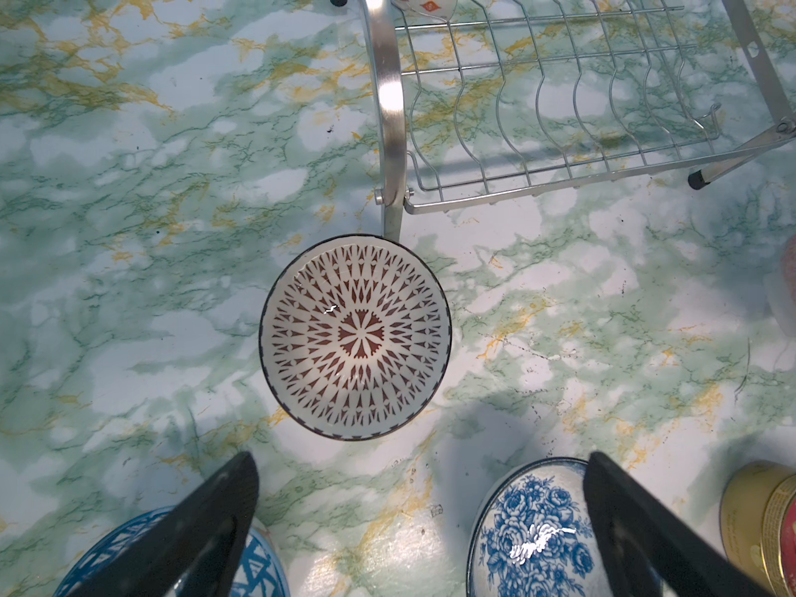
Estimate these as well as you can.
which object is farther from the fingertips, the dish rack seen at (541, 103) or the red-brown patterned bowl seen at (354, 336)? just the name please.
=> dish rack
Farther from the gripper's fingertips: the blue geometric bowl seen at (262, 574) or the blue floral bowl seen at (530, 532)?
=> blue floral bowl
